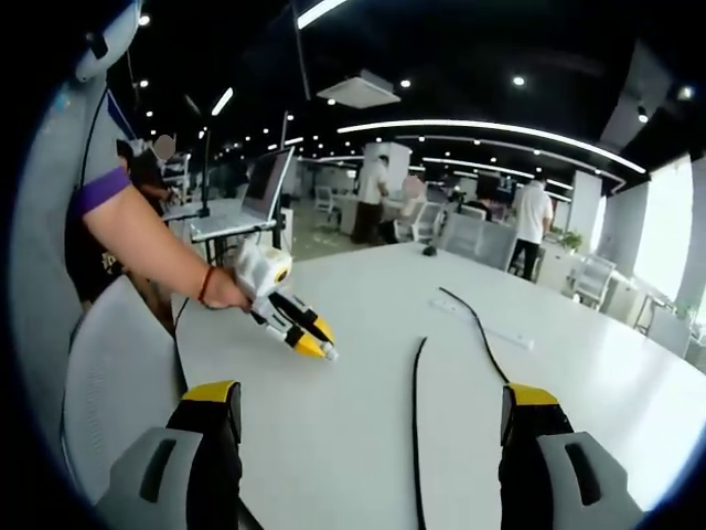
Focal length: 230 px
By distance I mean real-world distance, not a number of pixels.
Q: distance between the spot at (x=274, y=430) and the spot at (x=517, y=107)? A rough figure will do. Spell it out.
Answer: four hundred twenty-three centimetres
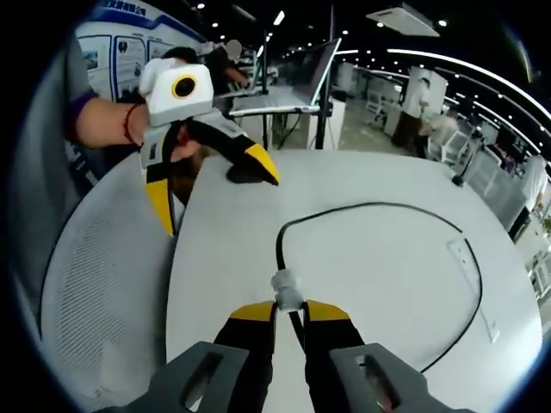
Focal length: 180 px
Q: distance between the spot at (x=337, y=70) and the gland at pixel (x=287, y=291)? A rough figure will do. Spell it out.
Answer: five hundred sixty-nine centimetres
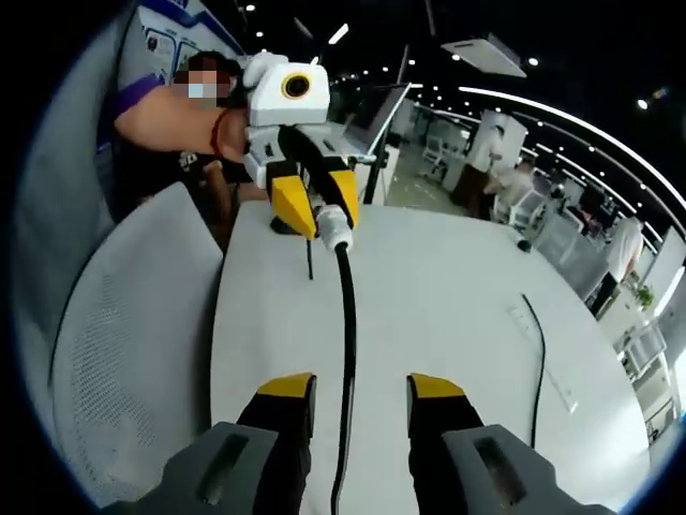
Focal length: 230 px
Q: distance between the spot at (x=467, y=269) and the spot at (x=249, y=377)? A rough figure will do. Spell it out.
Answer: fifty-two centimetres
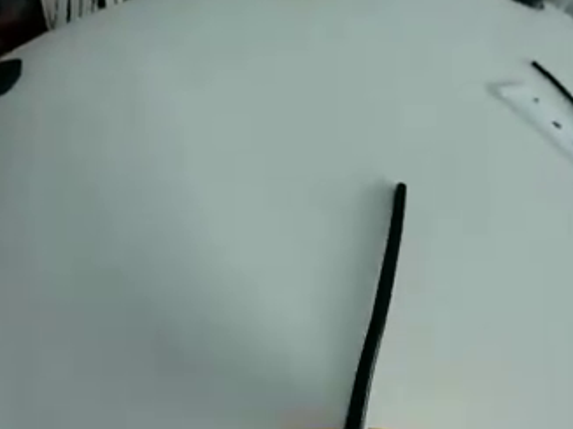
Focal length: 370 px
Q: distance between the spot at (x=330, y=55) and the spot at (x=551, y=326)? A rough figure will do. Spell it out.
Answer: twenty-six centimetres
